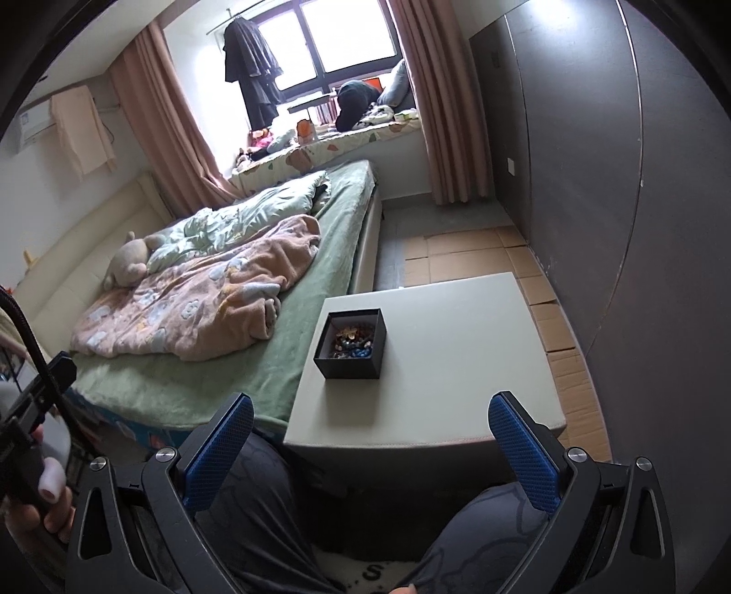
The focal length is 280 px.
line length the tangled jewelry at (352, 342) to the white table at (457, 365):
187mm
3D dist the spot at (223, 188) to the spot at (332, 490):
2169mm
the white table at (457, 365) depth estimate:
437mm
